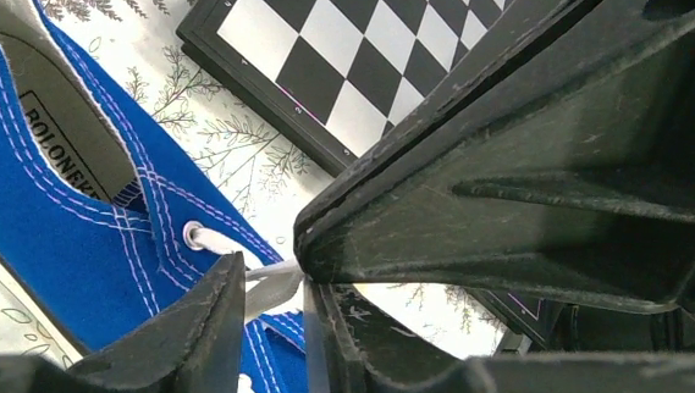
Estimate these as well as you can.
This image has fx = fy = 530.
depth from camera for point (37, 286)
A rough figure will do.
6 inches
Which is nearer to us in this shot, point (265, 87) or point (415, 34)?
point (265, 87)
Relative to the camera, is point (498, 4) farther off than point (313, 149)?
yes
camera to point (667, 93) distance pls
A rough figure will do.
4 inches
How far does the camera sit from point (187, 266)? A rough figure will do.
6 inches
